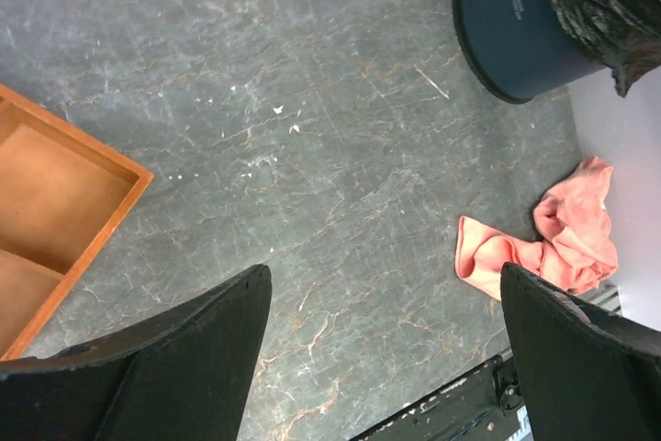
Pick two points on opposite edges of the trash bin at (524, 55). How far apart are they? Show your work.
Actual size ~ 13.9 cm
Edges: (467, 60), (558, 21)
Apparent size = sqrt((558 - 467)**2 + (60 - 21)**2) = 99 px
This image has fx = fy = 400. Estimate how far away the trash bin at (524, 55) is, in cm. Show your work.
Depth = focal length * actual size / apparent size = 400 * 13.9 / 99 = 56.2 cm
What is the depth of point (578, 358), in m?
0.09
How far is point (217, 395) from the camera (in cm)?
10.2
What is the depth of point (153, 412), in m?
0.07
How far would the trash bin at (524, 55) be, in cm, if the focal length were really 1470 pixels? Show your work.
Depth = focal length * actual size / apparent size = 1470 * 13.9 / 99 = 206.4 cm
